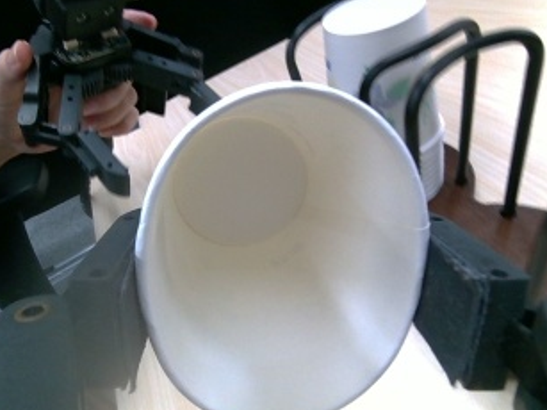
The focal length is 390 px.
As far as I can tell, the spot at pixel (11, 316) is 2.4 inches from the camera.
The segment joining the spot at pixel (175, 291) and the spot at pixel (216, 277) has a length of 1.2 inches.
From where the picture was taken, the spot at pixel (216, 277) is about 4.8 inches away.
